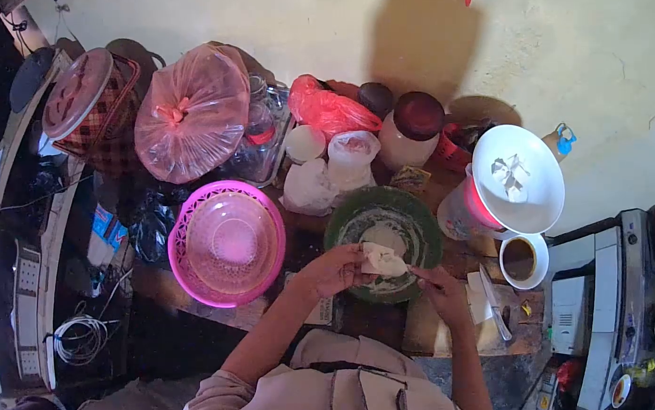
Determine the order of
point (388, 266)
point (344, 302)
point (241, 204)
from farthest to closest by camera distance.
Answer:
1. point (241, 204)
2. point (344, 302)
3. point (388, 266)

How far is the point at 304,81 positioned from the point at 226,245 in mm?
415

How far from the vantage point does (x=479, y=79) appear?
0.524m

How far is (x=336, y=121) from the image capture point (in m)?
0.572

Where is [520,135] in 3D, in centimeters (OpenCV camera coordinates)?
(34.1, -12.3, 42.6)

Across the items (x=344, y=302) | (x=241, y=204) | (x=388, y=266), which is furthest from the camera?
(x=241, y=204)

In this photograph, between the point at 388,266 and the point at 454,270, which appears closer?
the point at 388,266

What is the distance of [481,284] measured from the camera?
0.595 m

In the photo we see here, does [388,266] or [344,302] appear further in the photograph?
[344,302]

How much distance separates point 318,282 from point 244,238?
0.285m

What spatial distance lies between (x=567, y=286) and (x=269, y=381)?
165.5 centimetres

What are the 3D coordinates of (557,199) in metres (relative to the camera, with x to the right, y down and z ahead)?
(0.388, -0.004, 0.382)

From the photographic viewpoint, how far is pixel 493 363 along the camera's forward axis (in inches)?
48.52

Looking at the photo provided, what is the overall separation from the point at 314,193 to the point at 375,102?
267mm

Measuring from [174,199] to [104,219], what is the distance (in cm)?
81.3

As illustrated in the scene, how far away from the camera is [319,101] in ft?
1.866

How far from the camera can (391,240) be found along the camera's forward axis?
66.0 centimetres

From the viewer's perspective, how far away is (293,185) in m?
0.599

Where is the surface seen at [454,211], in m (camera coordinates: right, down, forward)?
(0.271, 0.017, 0.582)

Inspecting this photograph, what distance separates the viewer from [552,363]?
1.135 m

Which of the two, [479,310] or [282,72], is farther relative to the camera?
[282,72]

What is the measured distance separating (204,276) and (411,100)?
584 millimetres

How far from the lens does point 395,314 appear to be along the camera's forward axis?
56.0 cm
